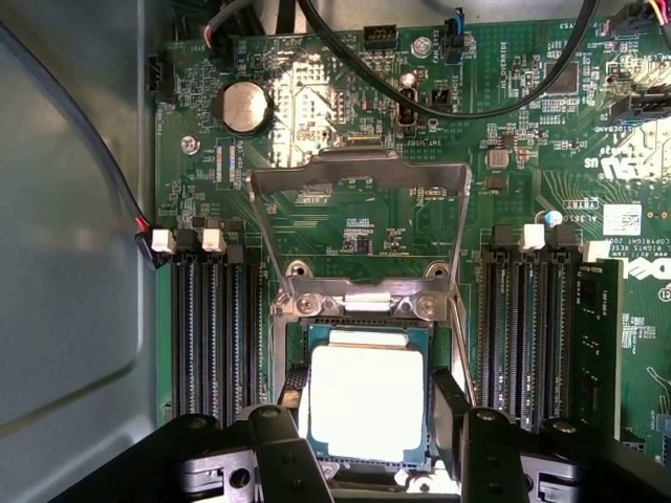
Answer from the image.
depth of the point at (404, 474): 16 centimeters.
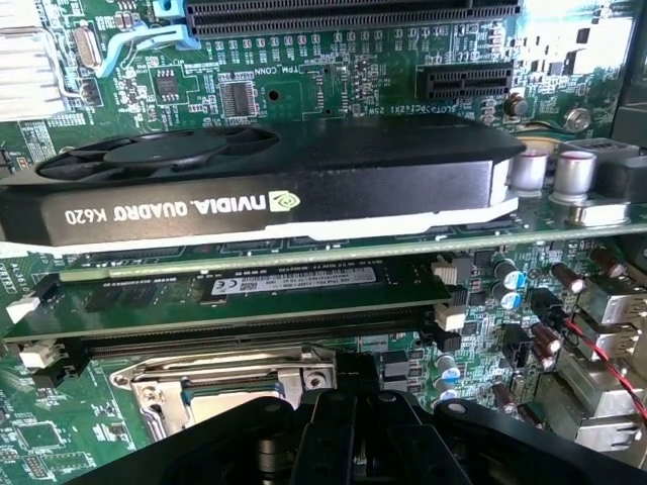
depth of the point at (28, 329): 12 centimeters.
